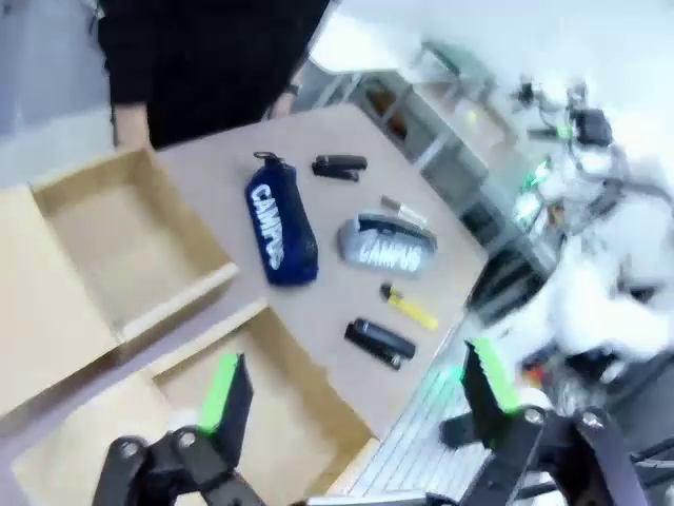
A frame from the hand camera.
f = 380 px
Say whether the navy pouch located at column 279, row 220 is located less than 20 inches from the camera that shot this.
No.
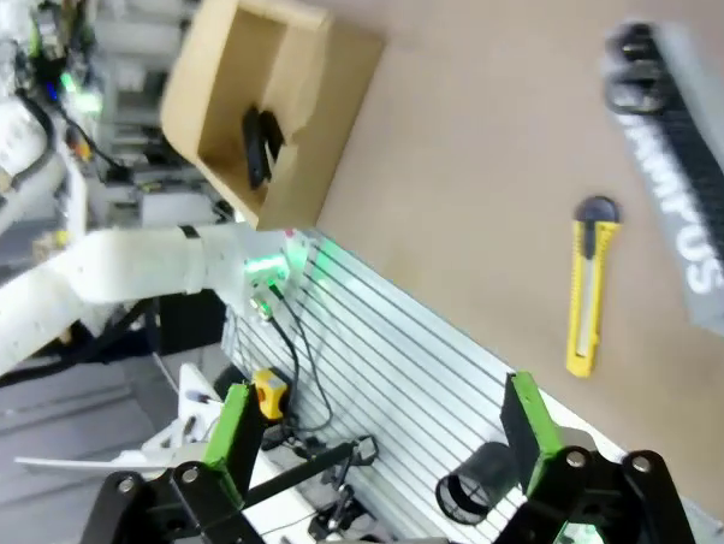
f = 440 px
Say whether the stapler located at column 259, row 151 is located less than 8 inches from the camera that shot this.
No.
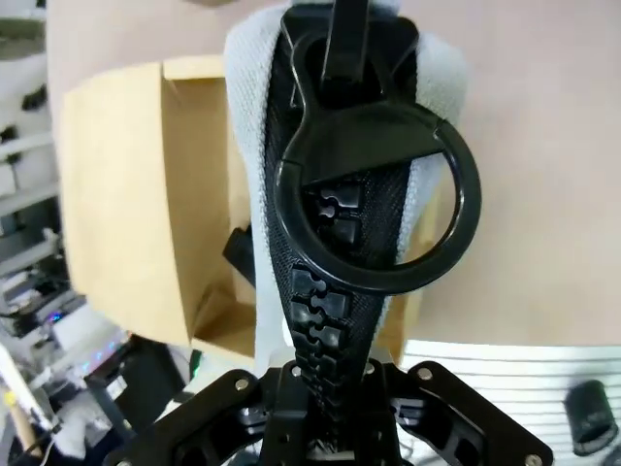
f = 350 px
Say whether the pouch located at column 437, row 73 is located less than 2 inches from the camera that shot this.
No.
